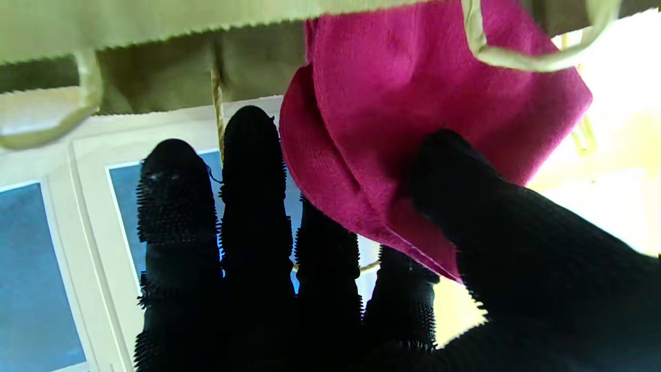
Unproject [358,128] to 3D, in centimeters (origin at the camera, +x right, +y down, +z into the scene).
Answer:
(1.0, -1.9, 8.8)

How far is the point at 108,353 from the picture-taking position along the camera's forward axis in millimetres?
301

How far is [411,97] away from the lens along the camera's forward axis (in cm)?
9.8

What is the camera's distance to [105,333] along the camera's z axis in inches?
11.80

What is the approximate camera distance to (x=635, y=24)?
43.3 centimetres

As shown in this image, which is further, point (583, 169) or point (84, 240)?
point (583, 169)

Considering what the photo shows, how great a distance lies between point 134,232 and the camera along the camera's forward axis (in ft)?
1.009

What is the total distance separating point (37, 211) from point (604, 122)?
0.772m

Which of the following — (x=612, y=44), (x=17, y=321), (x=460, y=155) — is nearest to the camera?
(x=460, y=155)

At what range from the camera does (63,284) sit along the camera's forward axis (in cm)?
28.8

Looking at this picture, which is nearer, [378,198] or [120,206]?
[378,198]

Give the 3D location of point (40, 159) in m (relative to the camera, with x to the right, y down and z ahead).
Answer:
(-0.290, -0.030, 0.282)

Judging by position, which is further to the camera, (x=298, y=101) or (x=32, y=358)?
(x=32, y=358)

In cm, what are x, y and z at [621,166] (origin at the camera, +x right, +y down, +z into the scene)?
(48.6, -3.8, 45.7)

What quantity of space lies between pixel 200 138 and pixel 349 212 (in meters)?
0.274

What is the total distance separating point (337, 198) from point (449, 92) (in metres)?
0.055

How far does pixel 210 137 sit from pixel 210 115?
24 mm

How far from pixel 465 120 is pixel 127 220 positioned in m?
0.340

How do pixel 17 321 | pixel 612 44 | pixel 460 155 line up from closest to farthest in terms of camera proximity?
1. pixel 460 155
2. pixel 17 321
3. pixel 612 44

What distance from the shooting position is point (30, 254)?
279 millimetres

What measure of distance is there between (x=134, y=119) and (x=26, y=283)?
197mm

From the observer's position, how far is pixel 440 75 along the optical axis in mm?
97

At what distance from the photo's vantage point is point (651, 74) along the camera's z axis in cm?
45.2
